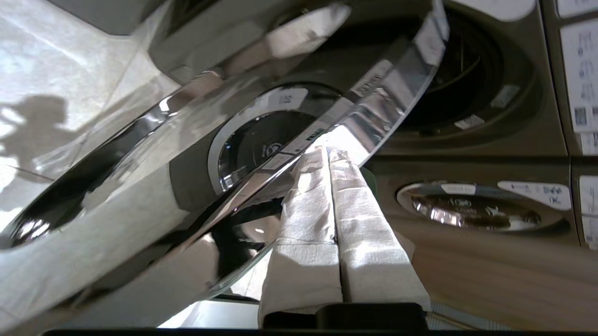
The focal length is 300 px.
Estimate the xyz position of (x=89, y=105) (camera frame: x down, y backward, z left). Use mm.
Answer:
(-166, -769, 536)

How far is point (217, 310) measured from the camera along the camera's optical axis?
74.0 cm

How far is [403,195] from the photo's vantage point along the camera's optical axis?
121.2 centimetres

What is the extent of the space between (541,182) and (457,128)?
288 mm

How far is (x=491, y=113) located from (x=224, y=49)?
1.894ft

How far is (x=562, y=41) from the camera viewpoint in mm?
399

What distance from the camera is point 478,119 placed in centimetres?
65.0

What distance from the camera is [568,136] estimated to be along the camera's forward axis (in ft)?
1.93

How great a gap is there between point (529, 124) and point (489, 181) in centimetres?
30.7

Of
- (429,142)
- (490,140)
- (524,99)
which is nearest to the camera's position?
(524,99)

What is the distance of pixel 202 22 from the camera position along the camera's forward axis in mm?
622

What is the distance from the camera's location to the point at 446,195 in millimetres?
1021

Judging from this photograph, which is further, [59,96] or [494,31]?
[59,96]

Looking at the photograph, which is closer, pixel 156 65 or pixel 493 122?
pixel 493 122

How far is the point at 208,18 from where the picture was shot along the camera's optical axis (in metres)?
0.60

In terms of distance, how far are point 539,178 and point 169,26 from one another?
3.219ft

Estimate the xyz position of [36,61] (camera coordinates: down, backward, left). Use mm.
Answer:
(-251, -699, 610)

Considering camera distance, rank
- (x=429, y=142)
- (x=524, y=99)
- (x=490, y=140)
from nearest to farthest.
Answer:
(x=524, y=99), (x=490, y=140), (x=429, y=142)

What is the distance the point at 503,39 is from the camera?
1.415 feet

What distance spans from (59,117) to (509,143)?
1.06m

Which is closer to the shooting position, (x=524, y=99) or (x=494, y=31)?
(x=494, y=31)

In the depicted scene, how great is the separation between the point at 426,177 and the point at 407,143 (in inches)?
8.48

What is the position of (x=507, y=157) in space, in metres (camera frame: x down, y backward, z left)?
(-0.030, -0.737, -0.507)
